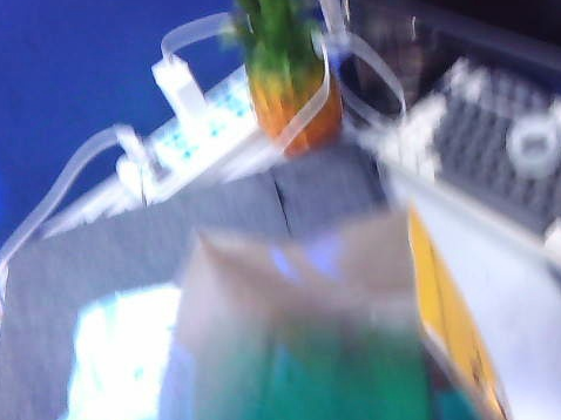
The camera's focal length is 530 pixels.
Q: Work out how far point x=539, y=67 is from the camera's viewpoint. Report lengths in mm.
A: 369 mm.
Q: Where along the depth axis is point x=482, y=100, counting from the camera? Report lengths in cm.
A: 53.0 cm.
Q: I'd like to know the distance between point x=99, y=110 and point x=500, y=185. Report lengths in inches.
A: 18.1 in.
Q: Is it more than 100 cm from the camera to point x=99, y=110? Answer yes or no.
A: No.
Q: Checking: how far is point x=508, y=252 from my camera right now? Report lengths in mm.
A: 473 mm.
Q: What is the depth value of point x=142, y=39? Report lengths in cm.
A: 63.1 cm.
